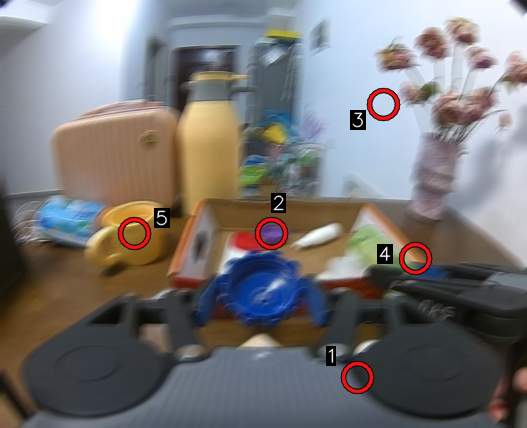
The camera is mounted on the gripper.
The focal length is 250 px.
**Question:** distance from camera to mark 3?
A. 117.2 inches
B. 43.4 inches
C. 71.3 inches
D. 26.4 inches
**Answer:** B

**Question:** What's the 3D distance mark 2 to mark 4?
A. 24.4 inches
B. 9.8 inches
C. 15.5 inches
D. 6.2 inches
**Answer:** B

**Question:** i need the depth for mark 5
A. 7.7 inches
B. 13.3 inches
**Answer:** B

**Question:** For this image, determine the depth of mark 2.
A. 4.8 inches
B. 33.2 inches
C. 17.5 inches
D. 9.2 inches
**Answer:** C

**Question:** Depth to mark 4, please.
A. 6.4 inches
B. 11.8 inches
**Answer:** B

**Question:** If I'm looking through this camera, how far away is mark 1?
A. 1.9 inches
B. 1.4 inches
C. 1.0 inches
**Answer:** A

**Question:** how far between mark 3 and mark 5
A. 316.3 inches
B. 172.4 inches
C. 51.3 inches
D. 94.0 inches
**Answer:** C

